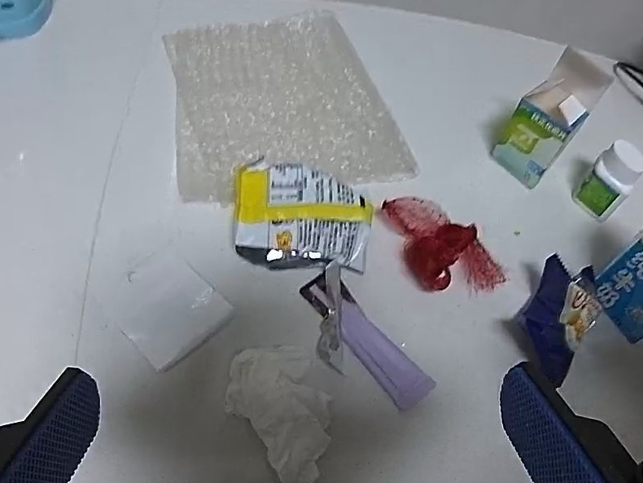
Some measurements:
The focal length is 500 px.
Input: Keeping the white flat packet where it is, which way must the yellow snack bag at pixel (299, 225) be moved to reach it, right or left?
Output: Left.
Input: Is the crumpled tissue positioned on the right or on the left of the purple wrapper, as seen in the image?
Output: Left.
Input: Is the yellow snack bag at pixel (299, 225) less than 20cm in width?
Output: Yes.
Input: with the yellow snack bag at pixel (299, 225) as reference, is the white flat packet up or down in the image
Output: Down.
